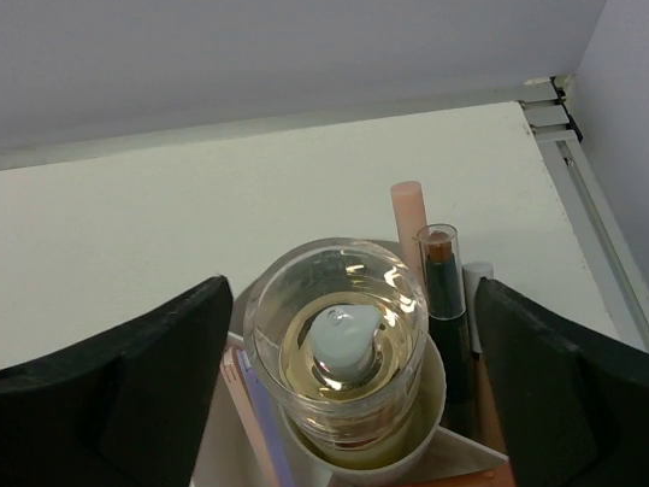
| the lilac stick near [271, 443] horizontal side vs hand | left |
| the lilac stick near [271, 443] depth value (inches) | 8.0 |
